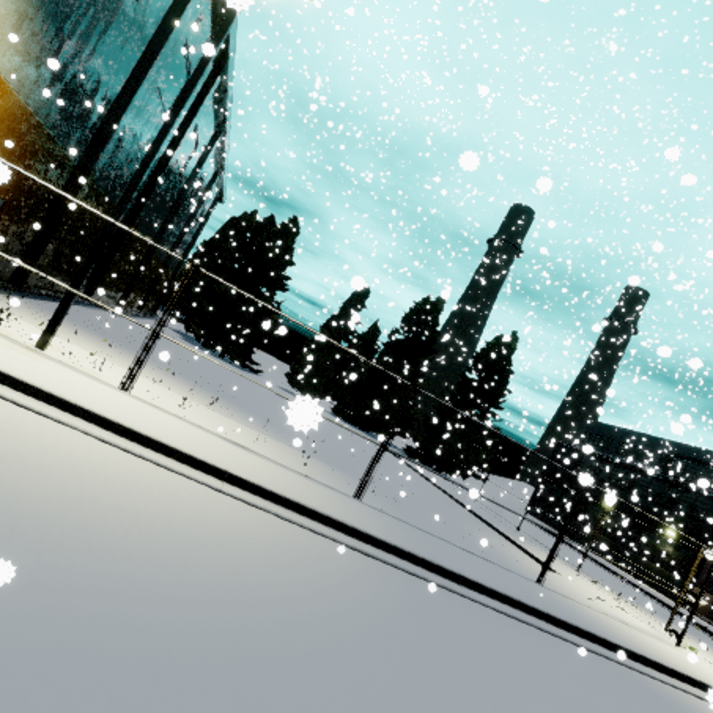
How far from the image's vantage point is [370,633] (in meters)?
5.86

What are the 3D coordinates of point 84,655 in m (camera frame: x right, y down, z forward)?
(-1.80, 1.98, 3.33)

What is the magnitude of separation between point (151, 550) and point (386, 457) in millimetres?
24785

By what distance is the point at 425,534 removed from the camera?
11.9 meters

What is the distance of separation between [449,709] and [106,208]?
2534 centimetres

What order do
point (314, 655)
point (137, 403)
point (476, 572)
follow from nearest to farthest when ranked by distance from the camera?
point (314, 655)
point (137, 403)
point (476, 572)

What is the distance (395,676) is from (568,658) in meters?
5.49

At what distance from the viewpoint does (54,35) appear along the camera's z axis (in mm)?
13157

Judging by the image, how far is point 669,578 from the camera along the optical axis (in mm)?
34549

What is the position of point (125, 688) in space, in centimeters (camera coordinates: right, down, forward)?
(-149, 214, 325)

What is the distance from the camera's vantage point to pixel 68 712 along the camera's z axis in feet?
9.39

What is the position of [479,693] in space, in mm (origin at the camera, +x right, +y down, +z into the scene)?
(1411, 3872, 5774)

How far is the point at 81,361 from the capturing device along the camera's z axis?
11091mm

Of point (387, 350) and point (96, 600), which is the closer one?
point (96, 600)

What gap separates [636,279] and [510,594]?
21.6 ft

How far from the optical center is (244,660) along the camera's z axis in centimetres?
415

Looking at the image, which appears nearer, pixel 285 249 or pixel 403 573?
pixel 403 573

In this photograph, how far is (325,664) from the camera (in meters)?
4.71

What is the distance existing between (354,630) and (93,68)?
1801cm

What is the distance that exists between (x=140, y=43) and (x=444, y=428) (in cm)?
3072

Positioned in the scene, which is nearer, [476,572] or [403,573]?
[403,573]

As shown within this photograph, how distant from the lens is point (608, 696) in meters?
8.03

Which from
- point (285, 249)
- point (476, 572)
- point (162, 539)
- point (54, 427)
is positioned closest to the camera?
point (162, 539)
